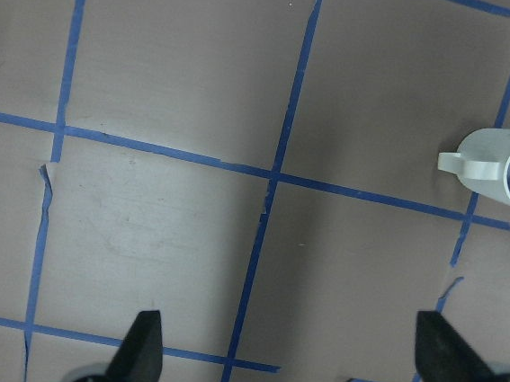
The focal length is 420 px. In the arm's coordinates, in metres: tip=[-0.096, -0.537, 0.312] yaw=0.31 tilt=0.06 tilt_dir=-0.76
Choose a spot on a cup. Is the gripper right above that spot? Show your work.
Cup: at (496, 160)
Going straight down, the gripper lands at: (255, 177)
Offset right in the picture ≈ 0.231 m
Offset up in the picture ≈ 0.025 m
Picture right, in the arm's axes = (cos(yaw), sin(yaw)) = (cos(0.31), sin(0.31)) = (0.952, 0.305)
Picture up, in the arm's axes = (-sin(yaw), cos(yaw)) = (-0.305, 0.952)
Move = offset right × picture right + offset up × picture up = 0.231 × (0.952, 0.305) + 0.025 × (-0.305, 0.952) = (0.212, 0.094) m
New position = tip + move = (-0.096, -0.537) + (0.212, 0.094) = (0.116, -0.443) m
Distance to move = √(0.212² + 0.094²) = 0.232 m
Lined up (within 0.02 m)? 0.232 ≥ 0.02, so no
